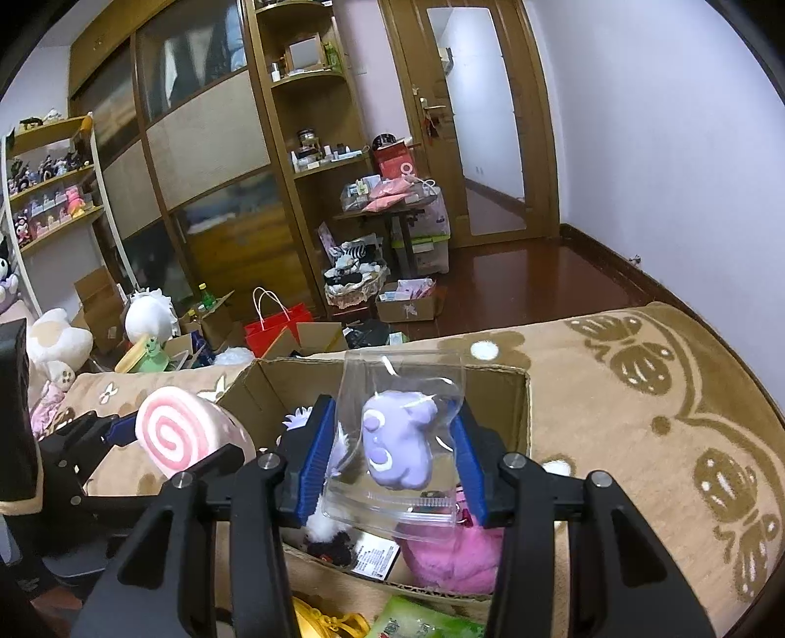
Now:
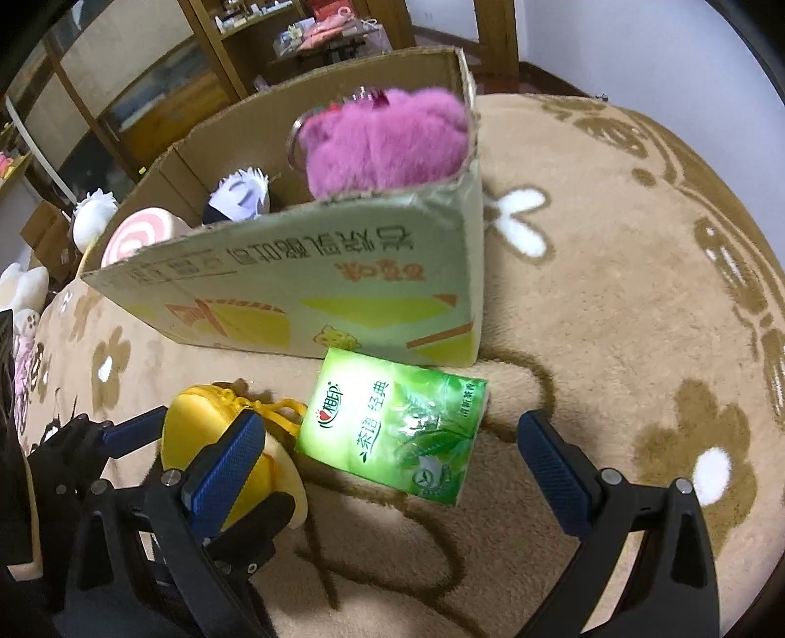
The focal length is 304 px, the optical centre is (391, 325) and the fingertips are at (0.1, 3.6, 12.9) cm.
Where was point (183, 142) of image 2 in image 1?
[268, 361]
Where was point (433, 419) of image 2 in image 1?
out of view
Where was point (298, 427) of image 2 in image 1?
[361, 634]
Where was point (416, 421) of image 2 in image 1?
out of view
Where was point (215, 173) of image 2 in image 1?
[294, 398]
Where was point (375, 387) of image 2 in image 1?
[422, 626]
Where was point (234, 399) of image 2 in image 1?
[320, 616]
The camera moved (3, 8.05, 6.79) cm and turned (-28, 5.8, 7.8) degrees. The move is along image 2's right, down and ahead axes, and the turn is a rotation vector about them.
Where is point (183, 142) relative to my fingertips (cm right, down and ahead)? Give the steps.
Same point in image 1: (268, 361)
Lens distortion: too large to triangulate
Estimated depth ≈ 17.5 cm
Right of the camera ≈ -17.6 cm
Down from the camera ≈ -15.5 cm
From the fingertips = (right, down, depth) - fingertips = (-17.6, -15.5, 17.5) - (0.1, 3.6, 12.9) = (-17.7, -19.1, 4.6) cm
Between the fingers? no
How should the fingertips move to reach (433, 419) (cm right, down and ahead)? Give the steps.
Same point in image 1: out of view, so can't triangulate
Estimated depth ≈ 11.1 cm
Right of the camera ≈ 1.6 cm
Down from the camera ≈ 3.6 cm
From the fingertips = (right, down, depth) - fingertips = (1.6, 3.6, 11.1) - (0.1, 3.6, 12.9) = (1.5, 0.0, -1.8) cm
Between the fingers? yes
